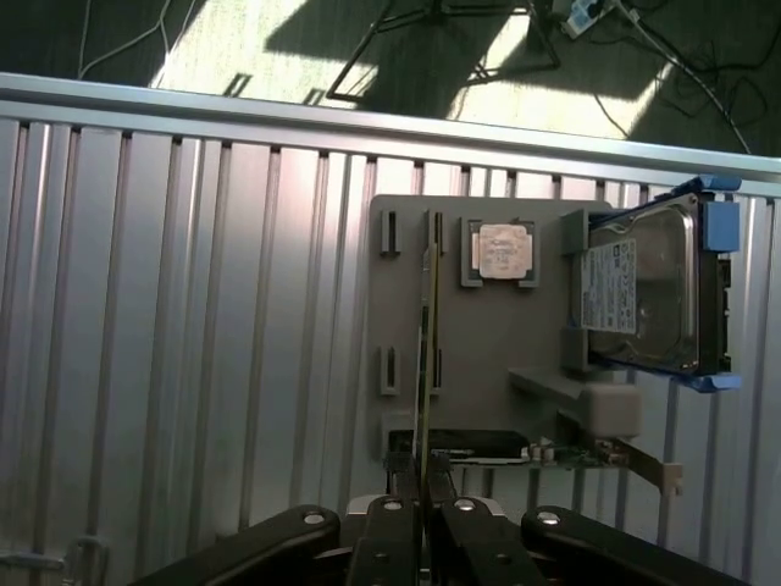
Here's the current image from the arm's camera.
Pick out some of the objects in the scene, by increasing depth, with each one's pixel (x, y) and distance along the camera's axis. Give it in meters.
silver hard drive: [652, 298], 0.290 m
square CPU chip: [504, 252], 0.386 m
gray plastic tray: [489, 330], 0.397 m

